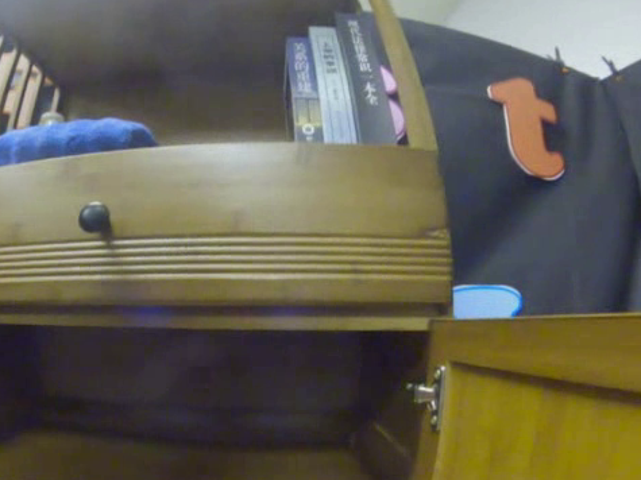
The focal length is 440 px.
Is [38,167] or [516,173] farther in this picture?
[516,173]

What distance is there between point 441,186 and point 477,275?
0.498 m

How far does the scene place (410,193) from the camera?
34.8cm

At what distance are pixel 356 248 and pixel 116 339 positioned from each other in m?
0.467

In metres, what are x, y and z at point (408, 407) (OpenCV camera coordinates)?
(0.092, 0.177, 0.386)

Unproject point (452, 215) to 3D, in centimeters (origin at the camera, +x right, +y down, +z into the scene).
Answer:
(26.0, -6.3, 82.6)

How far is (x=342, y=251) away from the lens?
0.320 meters

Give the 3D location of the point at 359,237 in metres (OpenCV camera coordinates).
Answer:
(0.030, -0.002, 0.326)

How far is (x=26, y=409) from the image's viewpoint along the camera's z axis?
48.9cm

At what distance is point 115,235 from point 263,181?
0.403ft

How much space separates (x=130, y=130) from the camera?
364 mm

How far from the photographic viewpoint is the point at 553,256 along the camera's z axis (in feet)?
2.662

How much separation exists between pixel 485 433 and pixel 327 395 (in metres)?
0.413

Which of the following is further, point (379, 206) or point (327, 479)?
point (327, 479)

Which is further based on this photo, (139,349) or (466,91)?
(466,91)

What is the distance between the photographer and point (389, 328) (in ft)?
1.029

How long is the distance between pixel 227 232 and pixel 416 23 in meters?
0.942

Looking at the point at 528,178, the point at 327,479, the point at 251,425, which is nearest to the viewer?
the point at 327,479

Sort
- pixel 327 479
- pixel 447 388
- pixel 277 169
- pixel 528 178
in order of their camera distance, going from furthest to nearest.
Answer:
pixel 528 178
pixel 327 479
pixel 277 169
pixel 447 388

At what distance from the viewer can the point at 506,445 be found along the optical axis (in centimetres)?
20.9

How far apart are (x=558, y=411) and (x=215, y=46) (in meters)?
0.726

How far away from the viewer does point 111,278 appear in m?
0.289

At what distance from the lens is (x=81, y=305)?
288mm
